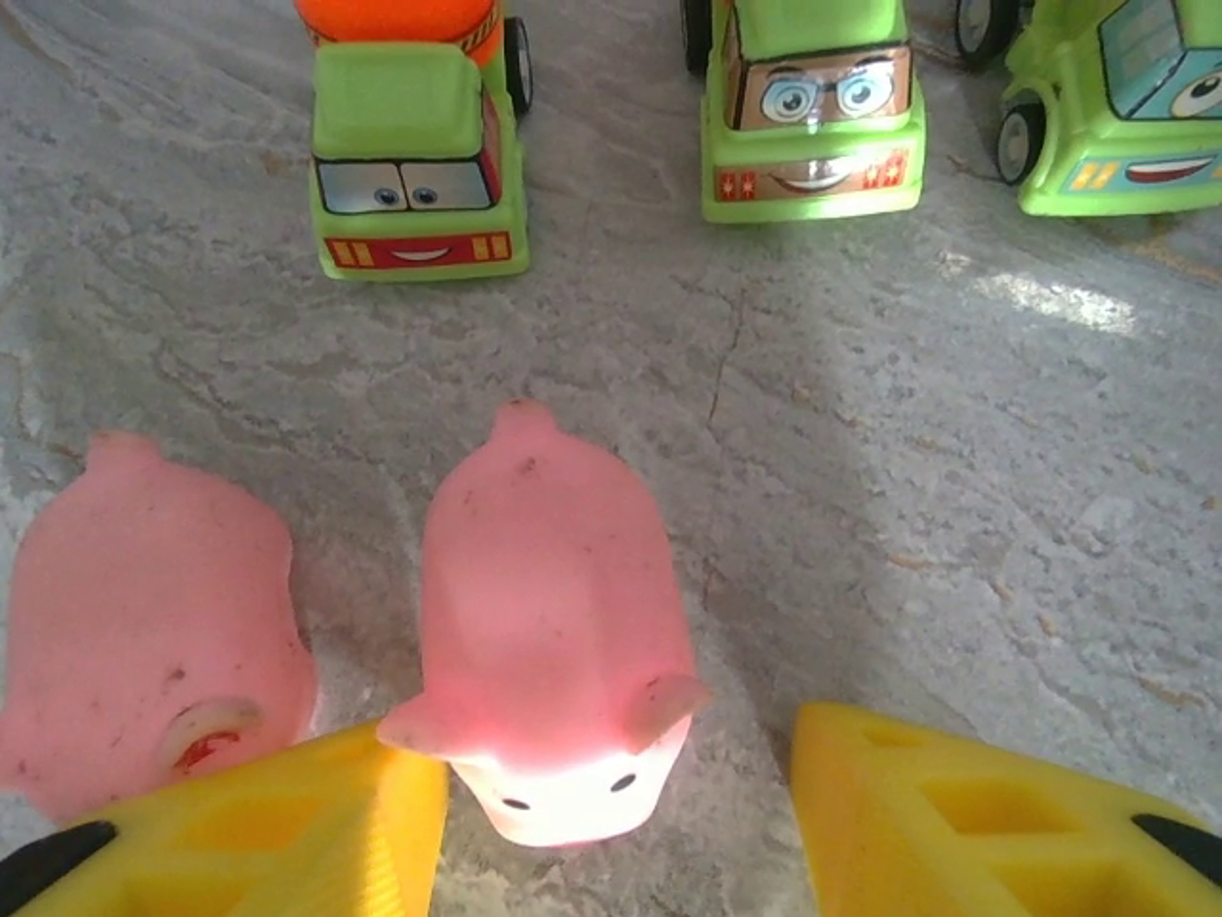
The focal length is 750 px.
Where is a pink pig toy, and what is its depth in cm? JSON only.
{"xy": [558, 702], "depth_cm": 7.4}
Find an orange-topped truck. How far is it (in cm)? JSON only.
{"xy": [422, 85], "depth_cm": 8.7}
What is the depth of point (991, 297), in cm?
10.7
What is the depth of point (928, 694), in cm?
9.6
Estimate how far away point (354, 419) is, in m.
0.11
